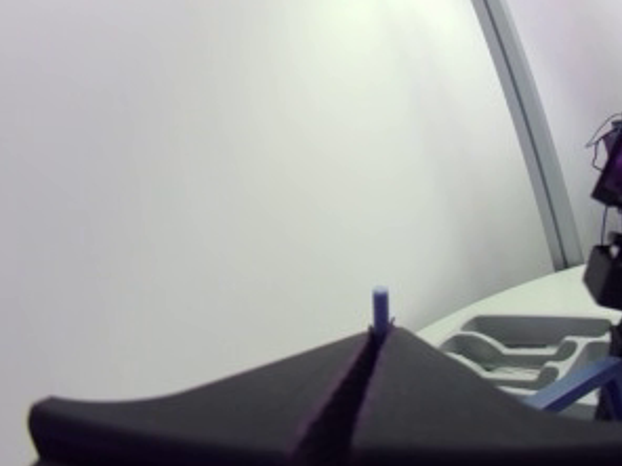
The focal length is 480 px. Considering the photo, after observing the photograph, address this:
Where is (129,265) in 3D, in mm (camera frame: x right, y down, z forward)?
(-285, 51, 705)

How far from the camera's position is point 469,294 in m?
1.095

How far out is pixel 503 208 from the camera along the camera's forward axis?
119.3 cm

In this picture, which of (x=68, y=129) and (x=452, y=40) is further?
(x=452, y=40)

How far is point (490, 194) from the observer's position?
1.169 metres

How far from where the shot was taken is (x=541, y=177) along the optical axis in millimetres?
927

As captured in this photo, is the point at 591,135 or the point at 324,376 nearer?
the point at 324,376

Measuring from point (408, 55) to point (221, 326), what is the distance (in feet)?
2.464

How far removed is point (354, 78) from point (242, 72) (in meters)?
0.260

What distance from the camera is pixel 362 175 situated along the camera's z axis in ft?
3.165

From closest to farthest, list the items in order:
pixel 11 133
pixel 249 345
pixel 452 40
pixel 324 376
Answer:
pixel 324 376, pixel 11 133, pixel 249 345, pixel 452 40

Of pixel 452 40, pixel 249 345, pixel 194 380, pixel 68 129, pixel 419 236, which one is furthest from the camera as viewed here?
pixel 452 40

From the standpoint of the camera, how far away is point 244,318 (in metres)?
0.798

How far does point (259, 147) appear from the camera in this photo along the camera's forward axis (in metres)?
0.846

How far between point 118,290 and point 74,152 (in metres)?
0.221

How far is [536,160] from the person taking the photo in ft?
3.025

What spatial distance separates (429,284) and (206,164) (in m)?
0.552

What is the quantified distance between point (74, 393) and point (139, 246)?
25.1 centimetres

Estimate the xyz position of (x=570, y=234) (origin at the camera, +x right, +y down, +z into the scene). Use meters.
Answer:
(0.565, 0.005, 0.934)

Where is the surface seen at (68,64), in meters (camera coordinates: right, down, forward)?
(-0.406, -0.263, 0.670)

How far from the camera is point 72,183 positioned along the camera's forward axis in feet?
2.186

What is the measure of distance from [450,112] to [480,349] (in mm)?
656

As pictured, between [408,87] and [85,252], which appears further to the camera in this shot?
[408,87]
